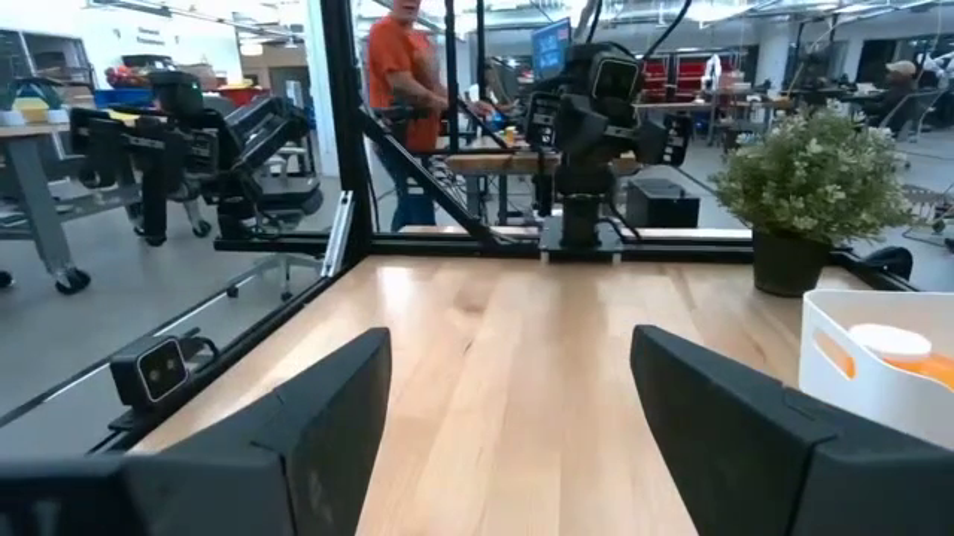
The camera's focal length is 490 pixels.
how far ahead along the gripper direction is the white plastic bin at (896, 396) About 15.6 centimetres.
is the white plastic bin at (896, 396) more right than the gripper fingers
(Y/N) Y
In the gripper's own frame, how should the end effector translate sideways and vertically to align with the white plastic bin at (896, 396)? 25.0 centimetres right, then 12.4 centimetres down.
